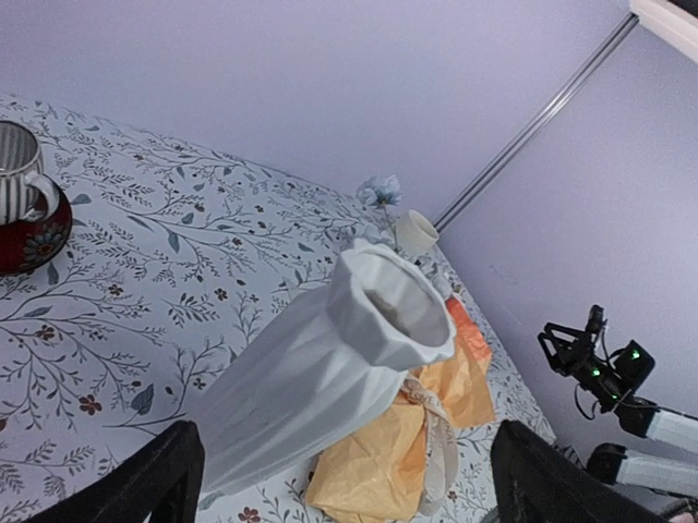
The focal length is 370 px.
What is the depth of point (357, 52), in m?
0.588
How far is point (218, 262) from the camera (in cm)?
45.3
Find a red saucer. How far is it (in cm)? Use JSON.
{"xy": [29, 244], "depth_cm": 27.4}
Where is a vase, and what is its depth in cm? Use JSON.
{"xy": [325, 367], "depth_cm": 15.9}
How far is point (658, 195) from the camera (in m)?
0.664
